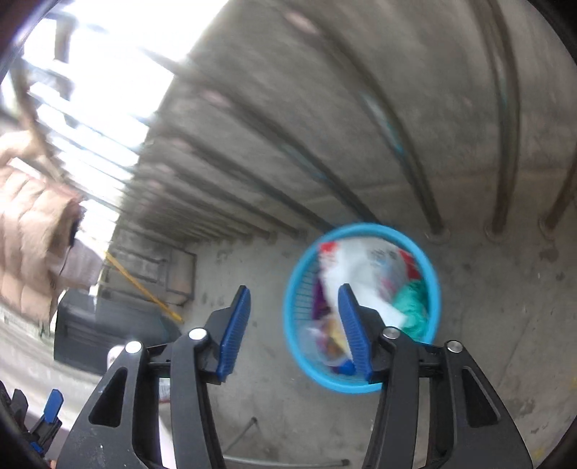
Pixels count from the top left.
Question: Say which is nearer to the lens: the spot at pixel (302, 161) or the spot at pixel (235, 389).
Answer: The spot at pixel (302, 161) sits closer.

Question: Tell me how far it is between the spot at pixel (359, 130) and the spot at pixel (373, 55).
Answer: Close to 164 millimetres.

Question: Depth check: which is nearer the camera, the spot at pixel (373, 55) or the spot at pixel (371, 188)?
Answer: The spot at pixel (373, 55).

